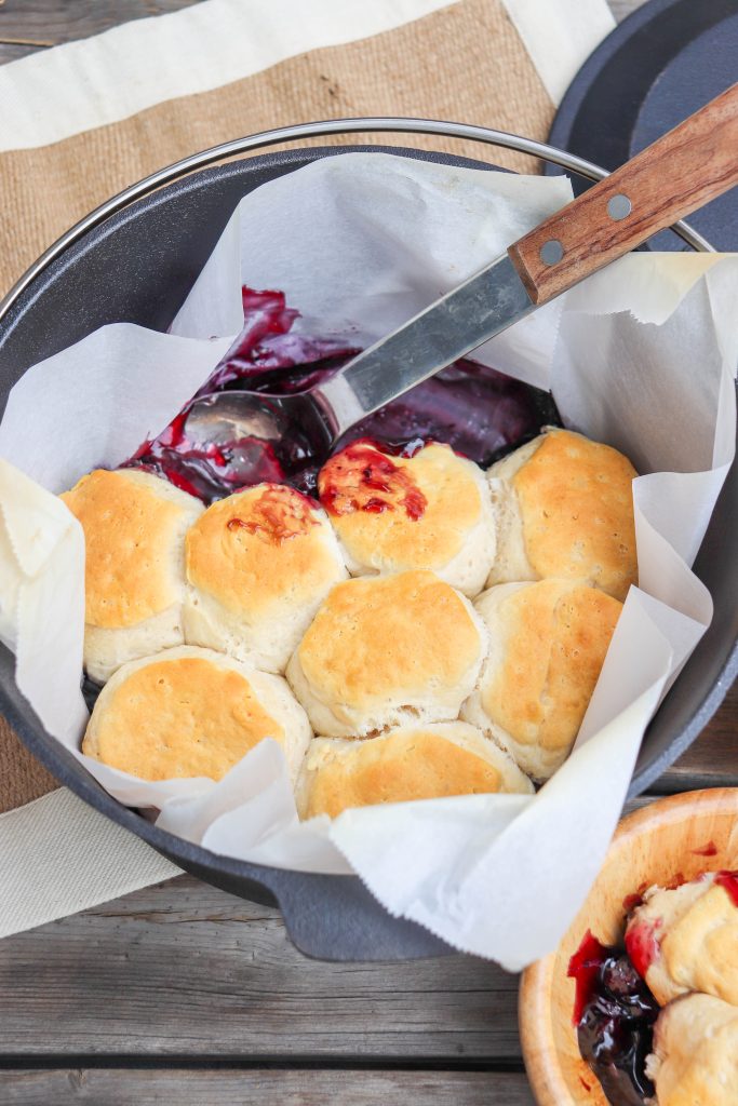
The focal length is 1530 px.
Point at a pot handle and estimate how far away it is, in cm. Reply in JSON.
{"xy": [345, 919], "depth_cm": 46.7}
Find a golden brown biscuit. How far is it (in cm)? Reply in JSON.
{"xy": [403, 769], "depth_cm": 51.4}
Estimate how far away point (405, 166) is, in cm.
56.8
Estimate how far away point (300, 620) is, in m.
0.552
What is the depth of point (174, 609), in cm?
55.6
